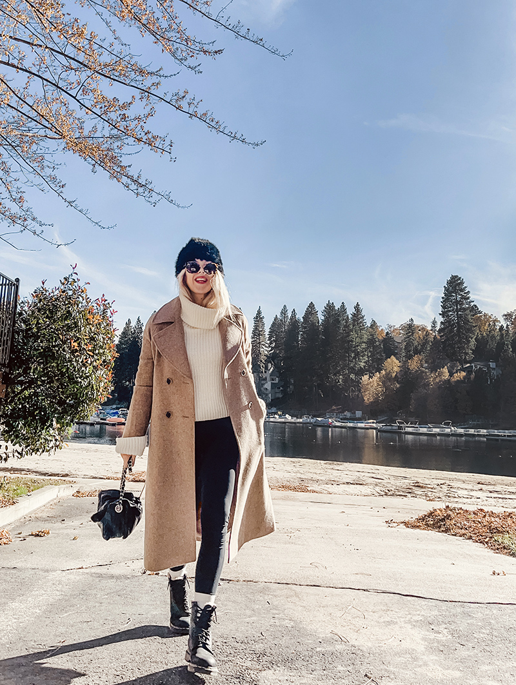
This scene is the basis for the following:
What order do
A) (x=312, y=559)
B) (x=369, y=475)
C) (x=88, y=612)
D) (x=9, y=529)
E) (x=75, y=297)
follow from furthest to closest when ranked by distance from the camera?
(x=369, y=475), (x=75, y=297), (x=9, y=529), (x=312, y=559), (x=88, y=612)

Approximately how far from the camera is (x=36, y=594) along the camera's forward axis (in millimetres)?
3049

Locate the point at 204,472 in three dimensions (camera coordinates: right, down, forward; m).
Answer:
(-0.27, 0.66, 2.62)

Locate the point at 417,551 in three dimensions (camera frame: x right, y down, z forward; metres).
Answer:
(1.44, 1.88, 4.61)

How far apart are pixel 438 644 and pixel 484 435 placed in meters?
76.7

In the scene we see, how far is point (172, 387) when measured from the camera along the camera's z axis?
2.69 meters

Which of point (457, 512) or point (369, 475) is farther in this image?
point (369, 475)

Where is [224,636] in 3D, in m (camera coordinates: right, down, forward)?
(-0.17, 1.45, 2.53)

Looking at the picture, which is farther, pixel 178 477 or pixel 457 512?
pixel 457 512

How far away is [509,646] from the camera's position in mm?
2471

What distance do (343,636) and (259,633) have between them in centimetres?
42

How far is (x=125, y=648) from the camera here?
237cm

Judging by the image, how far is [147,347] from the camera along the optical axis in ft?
9.36

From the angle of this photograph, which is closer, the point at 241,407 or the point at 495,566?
the point at 241,407

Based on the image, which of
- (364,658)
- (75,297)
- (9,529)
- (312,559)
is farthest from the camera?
(75,297)

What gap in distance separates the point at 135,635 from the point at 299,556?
1.85m

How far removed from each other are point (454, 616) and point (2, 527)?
167 inches

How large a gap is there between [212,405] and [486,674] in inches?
67.4

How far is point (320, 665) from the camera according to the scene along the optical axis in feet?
7.36

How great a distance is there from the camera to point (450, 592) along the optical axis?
3.27 meters

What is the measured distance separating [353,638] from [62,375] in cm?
489

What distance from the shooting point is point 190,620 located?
92.8 inches

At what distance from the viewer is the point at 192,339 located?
2.84m
